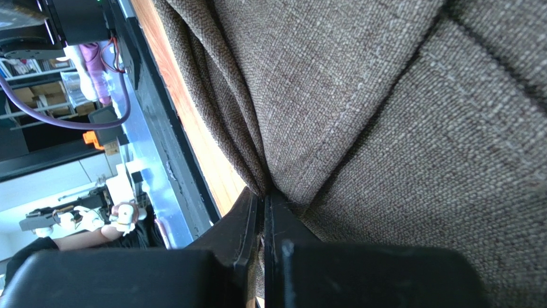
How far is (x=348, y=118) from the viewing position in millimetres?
90

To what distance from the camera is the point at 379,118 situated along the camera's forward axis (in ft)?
0.28

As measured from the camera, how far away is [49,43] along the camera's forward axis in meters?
0.34

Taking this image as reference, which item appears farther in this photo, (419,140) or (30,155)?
(30,155)

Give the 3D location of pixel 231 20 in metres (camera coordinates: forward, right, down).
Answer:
(0.117, -0.016, -0.052)

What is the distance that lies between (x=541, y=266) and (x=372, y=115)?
49 mm

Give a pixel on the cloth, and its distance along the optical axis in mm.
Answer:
(389, 129), 85 mm

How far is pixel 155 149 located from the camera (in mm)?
452

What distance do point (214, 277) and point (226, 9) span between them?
0.346ft

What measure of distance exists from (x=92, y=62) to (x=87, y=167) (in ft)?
13.19

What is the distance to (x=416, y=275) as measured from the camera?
32 mm

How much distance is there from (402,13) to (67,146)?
16.819 ft

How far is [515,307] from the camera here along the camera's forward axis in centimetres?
7.2

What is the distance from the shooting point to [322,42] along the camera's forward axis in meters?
0.09

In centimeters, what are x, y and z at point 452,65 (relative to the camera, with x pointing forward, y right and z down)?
(6.7, 3.9, -1.9)

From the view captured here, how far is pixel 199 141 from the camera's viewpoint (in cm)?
25.8

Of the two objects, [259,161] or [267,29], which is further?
[259,161]
